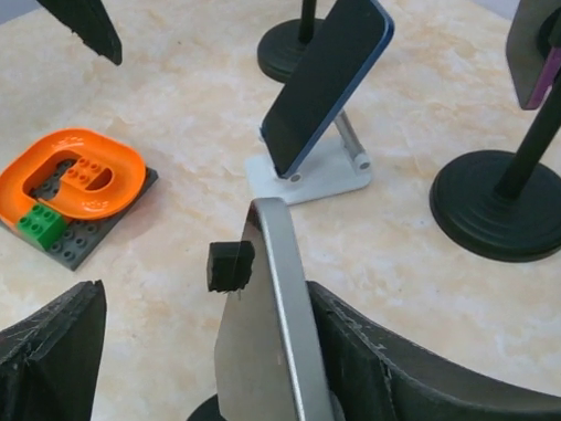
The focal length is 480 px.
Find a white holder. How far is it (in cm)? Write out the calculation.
Location: (334, 172)
Endpoints: (257, 197), (361, 145)
Apparent size = √((361 − 257)² + (197 − 145)²) = 116 px
Actual size ≈ 10.4 cm
Distance from the camera = focal length × actual size / apparent size = 480 × 10.4 / 116 = 43.0 cm
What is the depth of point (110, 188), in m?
0.443
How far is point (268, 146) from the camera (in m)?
0.422
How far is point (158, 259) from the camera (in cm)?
42.5
